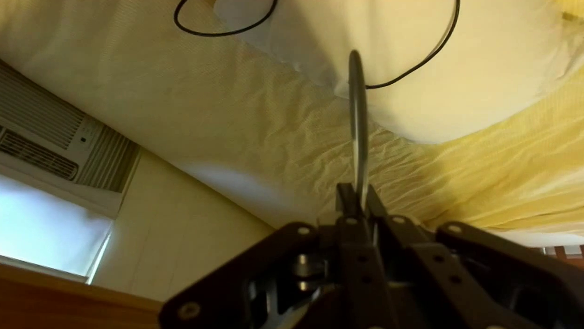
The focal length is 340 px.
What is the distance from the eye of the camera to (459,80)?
559 mm

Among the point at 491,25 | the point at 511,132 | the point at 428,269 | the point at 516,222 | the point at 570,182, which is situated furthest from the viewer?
the point at 516,222

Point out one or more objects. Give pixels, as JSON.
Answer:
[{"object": "hanger", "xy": [358, 121]}]

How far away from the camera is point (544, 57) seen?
0.544m

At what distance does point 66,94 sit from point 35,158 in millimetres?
217

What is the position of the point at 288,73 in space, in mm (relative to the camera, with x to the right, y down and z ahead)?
(-8, -232, 874)

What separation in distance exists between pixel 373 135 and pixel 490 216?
650mm

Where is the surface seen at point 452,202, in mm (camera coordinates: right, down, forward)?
(658, 155, 1395)

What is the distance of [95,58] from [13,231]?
1.841 ft

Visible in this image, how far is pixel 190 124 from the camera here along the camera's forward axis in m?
1.114

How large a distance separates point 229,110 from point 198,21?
0.343 m

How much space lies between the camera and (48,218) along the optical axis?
1064 mm

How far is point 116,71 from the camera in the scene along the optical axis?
907 mm

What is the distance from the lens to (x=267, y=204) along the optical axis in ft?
5.389

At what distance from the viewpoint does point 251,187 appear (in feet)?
4.884

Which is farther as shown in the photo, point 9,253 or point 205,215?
point 205,215

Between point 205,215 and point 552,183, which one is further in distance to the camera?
point 205,215

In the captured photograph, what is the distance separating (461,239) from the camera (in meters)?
0.115
